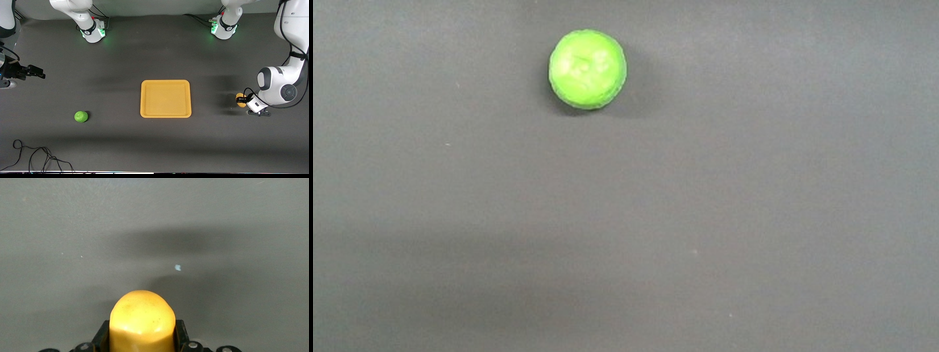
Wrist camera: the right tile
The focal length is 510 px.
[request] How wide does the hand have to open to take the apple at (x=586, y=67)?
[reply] The physical width of the apple at (x=586, y=67) comes out to 3 inches.
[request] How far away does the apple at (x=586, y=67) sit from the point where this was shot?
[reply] Measured from the camera, the apple at (x=586, y=67) is 18 inches away.
